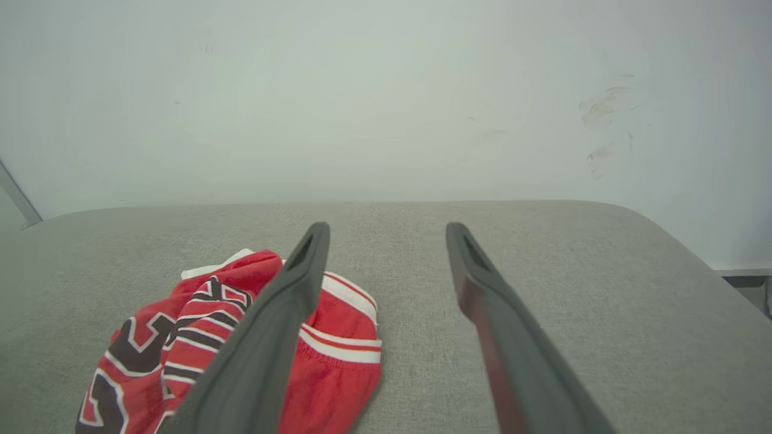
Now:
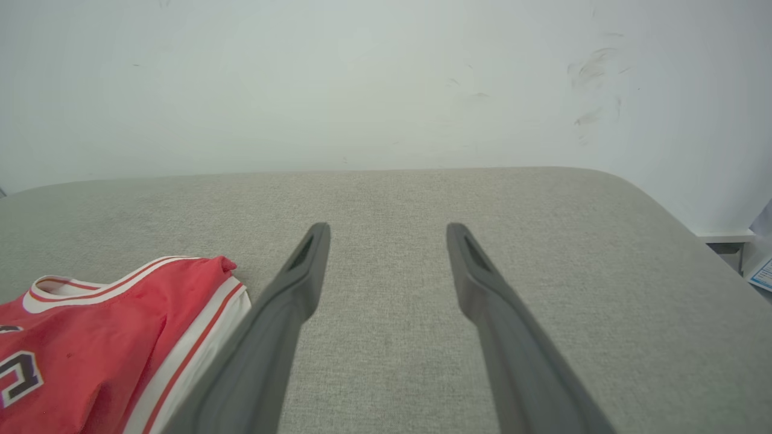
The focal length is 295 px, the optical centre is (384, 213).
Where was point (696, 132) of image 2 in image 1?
[710, 166]
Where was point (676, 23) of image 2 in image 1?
[683, 63]
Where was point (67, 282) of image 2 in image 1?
[108, 305]
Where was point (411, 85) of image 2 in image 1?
[428, 122]
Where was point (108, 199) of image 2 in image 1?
[143, 226]
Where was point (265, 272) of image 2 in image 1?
hidden
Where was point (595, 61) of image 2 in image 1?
[605, 100]
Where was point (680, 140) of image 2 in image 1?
[694, 173]
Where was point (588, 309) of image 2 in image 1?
[607, 344]
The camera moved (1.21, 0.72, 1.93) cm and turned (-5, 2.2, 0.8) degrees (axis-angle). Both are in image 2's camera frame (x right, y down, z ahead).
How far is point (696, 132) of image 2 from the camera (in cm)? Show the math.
In image 1: (710, 166)
Lens distortion: too large to triangulate
Estimated depth ≈ 56.8 cm
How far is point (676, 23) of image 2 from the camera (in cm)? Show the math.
In image 1: (683, 63)
Lens distortion: too large to triangulate
Estimated depth ≈ 46.8 cm
